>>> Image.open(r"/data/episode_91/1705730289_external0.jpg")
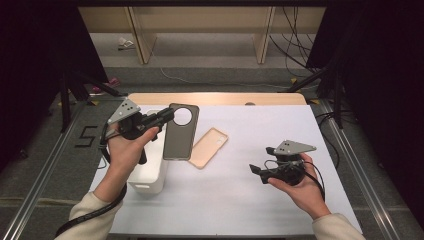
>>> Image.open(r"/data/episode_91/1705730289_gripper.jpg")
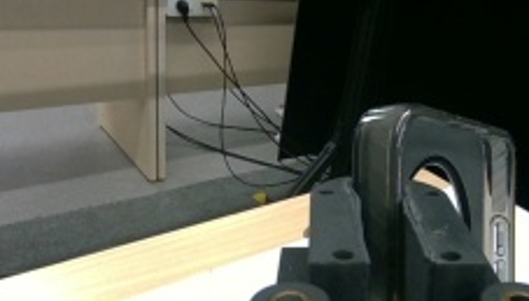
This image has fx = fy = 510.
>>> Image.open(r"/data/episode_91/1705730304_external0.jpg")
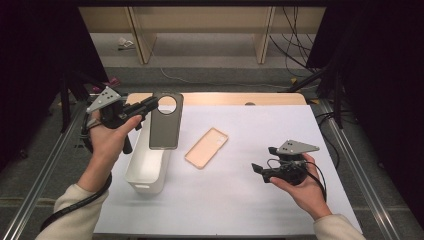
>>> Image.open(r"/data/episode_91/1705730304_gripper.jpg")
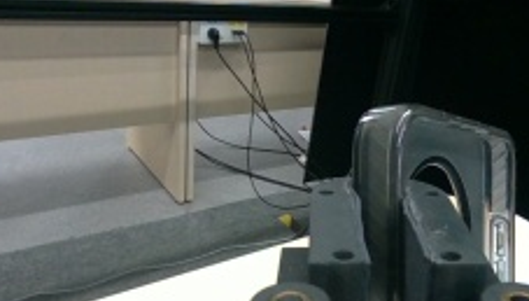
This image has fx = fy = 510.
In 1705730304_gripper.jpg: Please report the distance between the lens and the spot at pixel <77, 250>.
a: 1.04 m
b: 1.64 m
b

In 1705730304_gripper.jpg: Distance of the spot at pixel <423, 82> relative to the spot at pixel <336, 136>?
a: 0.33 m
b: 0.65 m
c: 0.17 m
a

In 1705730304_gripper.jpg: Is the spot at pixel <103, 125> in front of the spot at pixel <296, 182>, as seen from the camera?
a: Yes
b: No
a

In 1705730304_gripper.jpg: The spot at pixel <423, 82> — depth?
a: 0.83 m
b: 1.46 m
b

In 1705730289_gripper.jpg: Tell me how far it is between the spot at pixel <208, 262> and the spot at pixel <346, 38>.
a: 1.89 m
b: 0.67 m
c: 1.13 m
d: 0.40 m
c

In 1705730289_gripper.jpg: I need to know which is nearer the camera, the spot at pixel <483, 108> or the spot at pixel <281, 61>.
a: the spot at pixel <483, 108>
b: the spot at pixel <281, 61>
a

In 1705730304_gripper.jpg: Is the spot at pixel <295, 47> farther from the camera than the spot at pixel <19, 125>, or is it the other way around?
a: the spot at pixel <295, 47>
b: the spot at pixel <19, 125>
a

